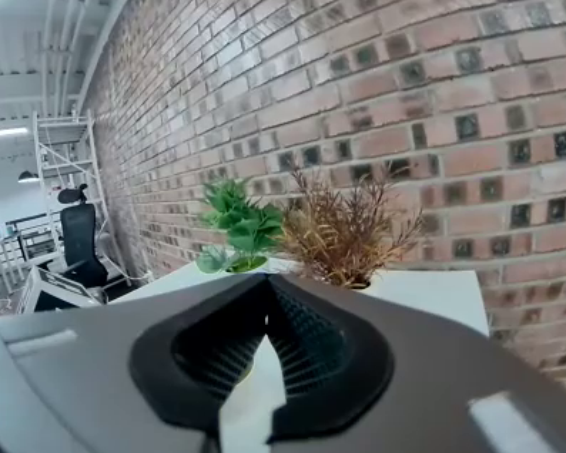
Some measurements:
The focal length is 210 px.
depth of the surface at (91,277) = 141.0 cm.
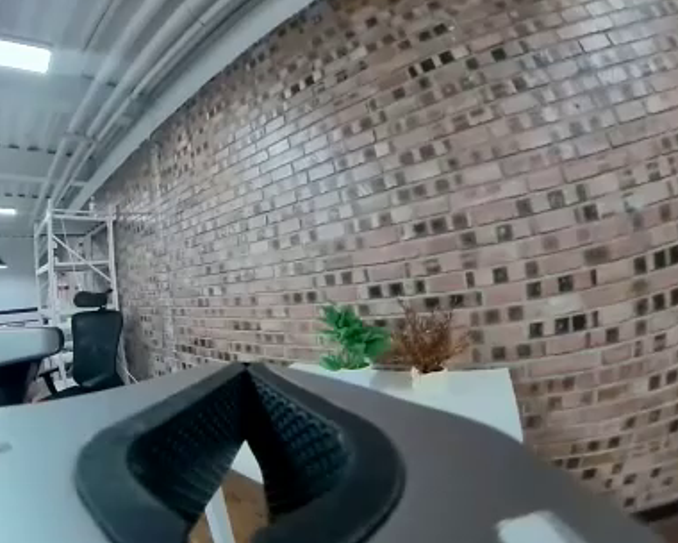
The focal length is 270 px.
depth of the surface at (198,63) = 125.3 cm.
